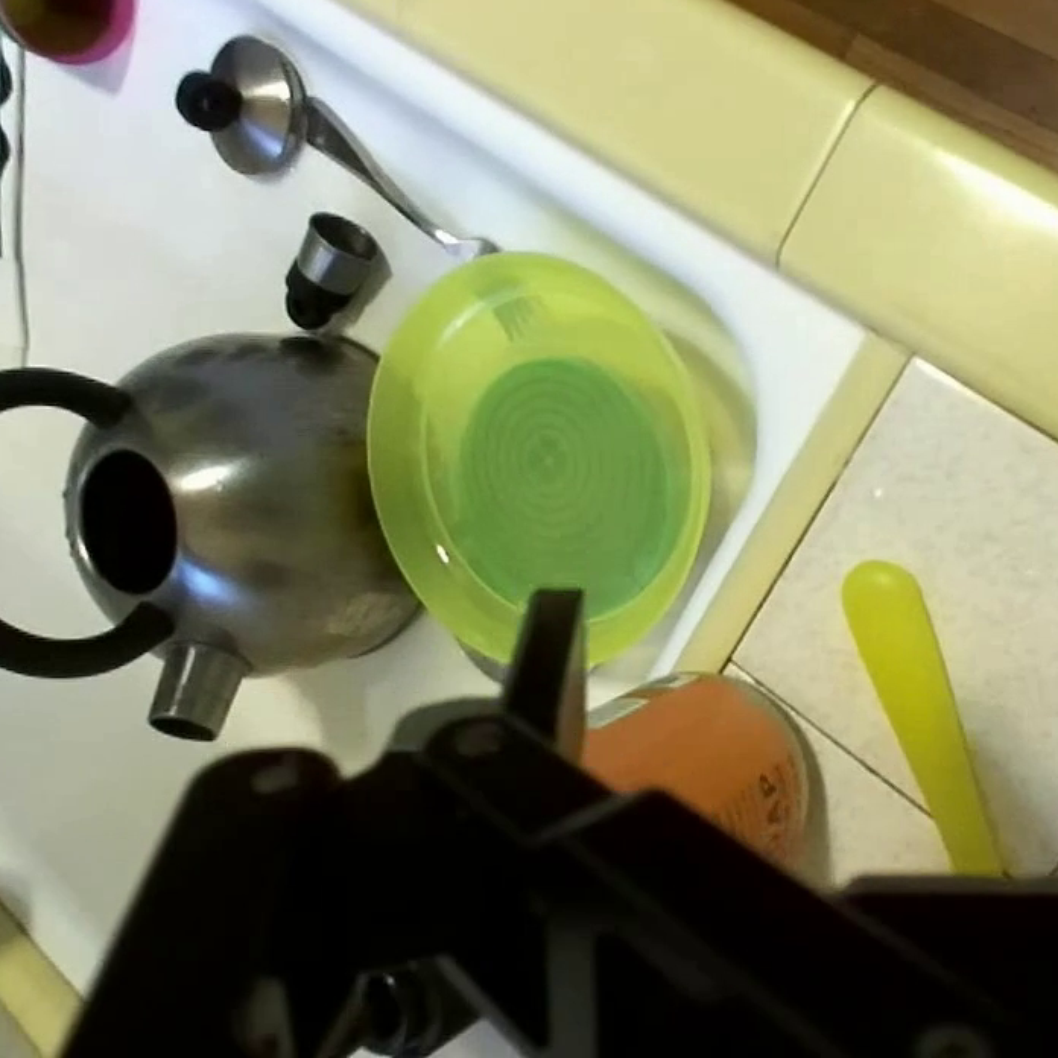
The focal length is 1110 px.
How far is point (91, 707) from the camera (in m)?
0.629
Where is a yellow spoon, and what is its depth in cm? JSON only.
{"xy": [912, 693], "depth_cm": 30.9}
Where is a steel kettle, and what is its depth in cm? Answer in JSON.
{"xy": [262, 497], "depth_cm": 54.6}
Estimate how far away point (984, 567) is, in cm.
29.9
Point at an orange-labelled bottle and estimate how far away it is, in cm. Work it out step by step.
Location: (709, 768)
Endpoints: (613, 701), (825, 803)
Size in pixels = √((825 - 613)² + (803 - 701)²) = 235 px
Actual size ≈ 7.0 cm
Depth = focal length × actual size / size in pixels = 1110 × 7.0 / 235 = 33.1 cm
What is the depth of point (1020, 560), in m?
0.294
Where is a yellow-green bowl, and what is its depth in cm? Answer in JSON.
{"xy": [541, 450], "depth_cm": 51.5}
